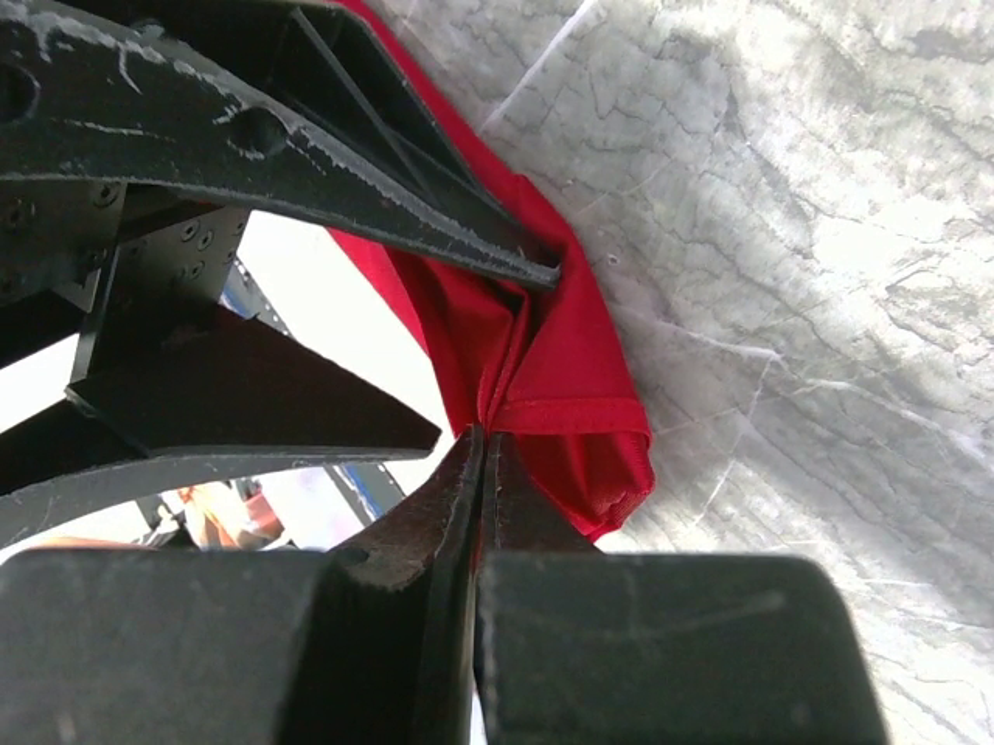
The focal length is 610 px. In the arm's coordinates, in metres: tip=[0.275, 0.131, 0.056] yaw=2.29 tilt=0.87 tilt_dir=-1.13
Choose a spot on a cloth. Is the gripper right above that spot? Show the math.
Cloth: pixel (530, 363)
Going straight down, the gripper lands at: (611, 369)
Gap right in the image ≈ 0.000 m
Gap up in the image ≈ 0.018 m
Image right, in the arm's axes = (cos(yaw), sin(yaw)) = (cos(2.29), sin(2.29)) = (-0.659, 0.752)
Image up, in the arm's axes = (-sin(yaw), cos(yaw)) = (-0.752, -0.659)
Move = gap right * image right + gap up * image up = 0.000 * (-0.659, 0.752) + 0.018 * (-0.752, -0.659) = (-0.014, -0.012) m
Target = tip + move = (0.275, 0.131) + (-0.014, -0.012) = (0.261, 0.119) m
Distance to move = sqrt((-0.014)^2 + (-0.012)^2) = 0.018 m
Lined up (within 0.02 m)? 0.018 < 0.02, so yes
